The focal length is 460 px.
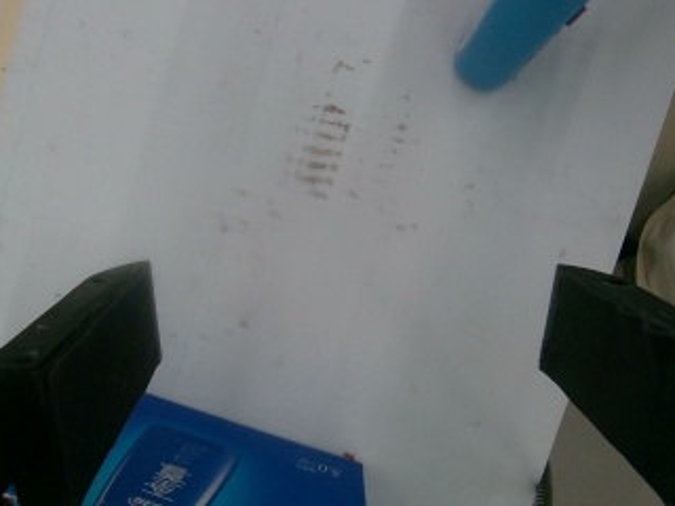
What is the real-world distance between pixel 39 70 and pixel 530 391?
0.471 m

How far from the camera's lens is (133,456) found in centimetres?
27.7

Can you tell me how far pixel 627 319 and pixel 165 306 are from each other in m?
0.343

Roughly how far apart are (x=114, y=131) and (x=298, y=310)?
20.6 centimetres

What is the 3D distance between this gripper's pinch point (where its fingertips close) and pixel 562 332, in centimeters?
4.8

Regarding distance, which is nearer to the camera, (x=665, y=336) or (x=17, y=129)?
(x=665, y=336)

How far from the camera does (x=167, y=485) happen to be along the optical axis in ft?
0.854

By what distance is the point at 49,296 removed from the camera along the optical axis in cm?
36.1

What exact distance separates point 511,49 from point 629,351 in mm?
268

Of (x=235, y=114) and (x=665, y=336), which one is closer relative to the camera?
(x=665, y=336)

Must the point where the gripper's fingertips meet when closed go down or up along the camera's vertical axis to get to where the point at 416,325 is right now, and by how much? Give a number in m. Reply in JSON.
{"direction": "down", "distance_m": 0.050}

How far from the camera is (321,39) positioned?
352 millimetres

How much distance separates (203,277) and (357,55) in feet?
0.690

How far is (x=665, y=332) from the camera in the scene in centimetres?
7.0

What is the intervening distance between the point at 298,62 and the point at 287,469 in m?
0.303

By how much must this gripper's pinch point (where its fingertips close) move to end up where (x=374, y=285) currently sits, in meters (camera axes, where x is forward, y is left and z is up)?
(0.248, -0.027, -0.018)

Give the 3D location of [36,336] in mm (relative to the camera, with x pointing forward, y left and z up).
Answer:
(64, 45, -12)

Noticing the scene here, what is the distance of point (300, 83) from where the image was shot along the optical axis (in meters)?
0.354

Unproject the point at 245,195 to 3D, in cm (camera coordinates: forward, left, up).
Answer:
(35.7, 7.3, 4.6)

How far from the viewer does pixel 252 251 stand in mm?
360

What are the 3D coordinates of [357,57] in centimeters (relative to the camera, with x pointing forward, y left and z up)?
(35.3, -1.5, 15.0)

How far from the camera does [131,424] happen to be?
1.022 feet

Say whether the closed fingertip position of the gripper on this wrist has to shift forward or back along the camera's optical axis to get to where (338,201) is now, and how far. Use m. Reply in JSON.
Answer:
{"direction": "forward", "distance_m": 0.244}

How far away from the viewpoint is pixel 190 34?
0.351 meters
